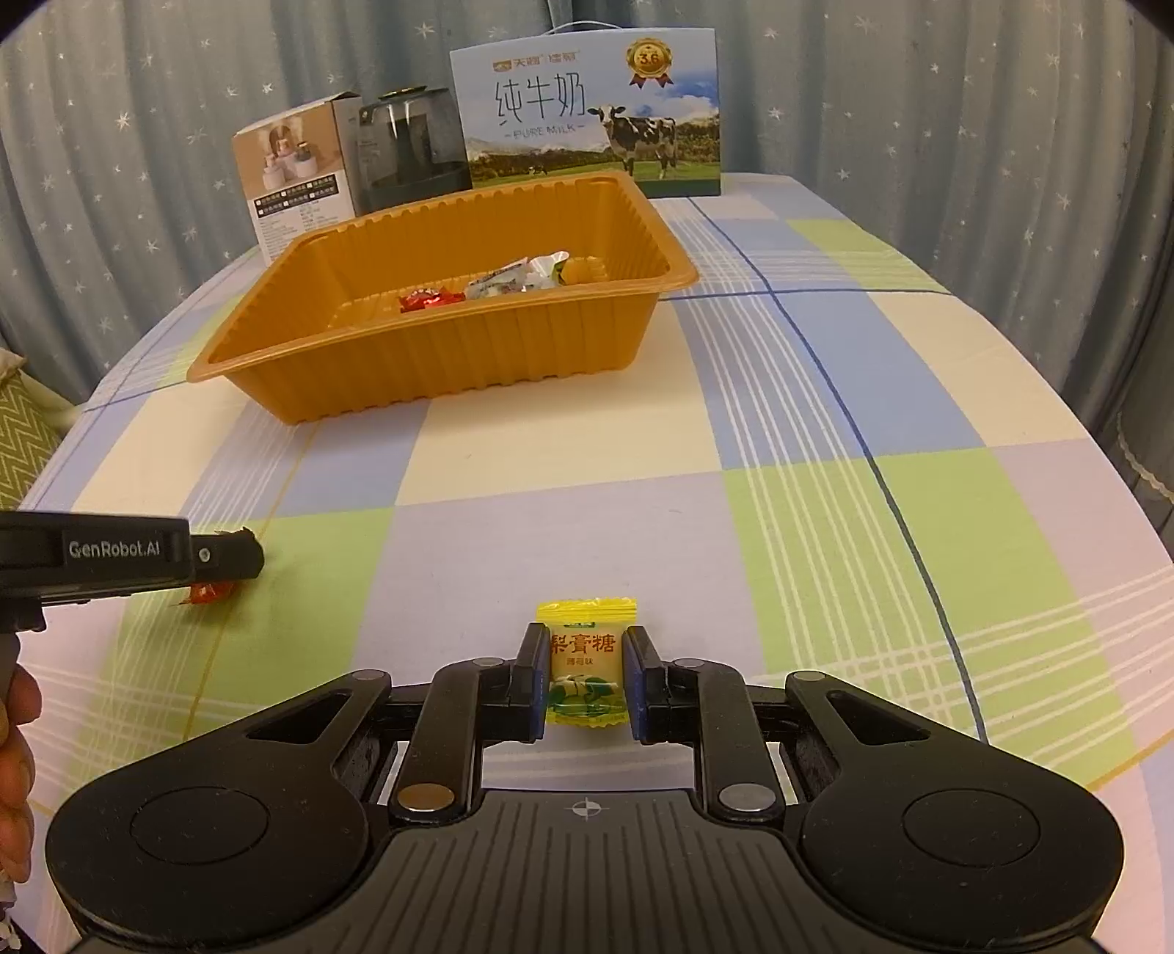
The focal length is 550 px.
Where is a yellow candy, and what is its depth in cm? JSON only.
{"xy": [585, 665], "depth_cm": 13.3}
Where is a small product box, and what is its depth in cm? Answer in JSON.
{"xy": [302, 177], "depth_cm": 47.9}
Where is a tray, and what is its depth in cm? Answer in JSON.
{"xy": [455, 368], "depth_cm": 27.5}
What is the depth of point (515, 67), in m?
0.423
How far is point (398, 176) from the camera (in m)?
0.488
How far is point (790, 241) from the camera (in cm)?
41.8
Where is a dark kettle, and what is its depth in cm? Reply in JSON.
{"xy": [409, 147], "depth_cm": 47.0}
